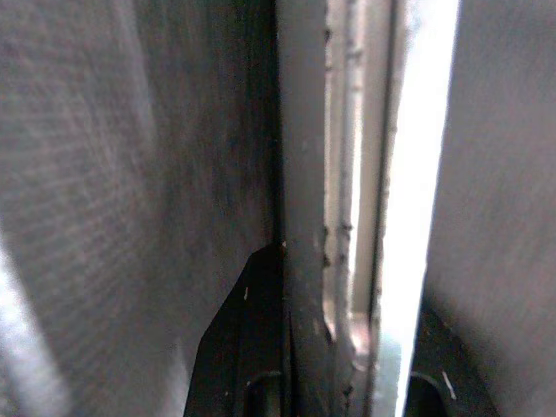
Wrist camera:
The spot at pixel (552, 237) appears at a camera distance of 68 millimetres.
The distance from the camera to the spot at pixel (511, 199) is 71 millimetres.
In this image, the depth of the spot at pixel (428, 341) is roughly 65 millimetres.
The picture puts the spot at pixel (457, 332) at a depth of 72 millimetres.
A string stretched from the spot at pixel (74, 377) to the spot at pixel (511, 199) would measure 86 millimetres.
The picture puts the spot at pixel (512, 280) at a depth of 71 millimetres.
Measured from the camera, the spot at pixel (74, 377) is 70 millimetres away.
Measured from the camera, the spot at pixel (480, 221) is 73 millimetres away.
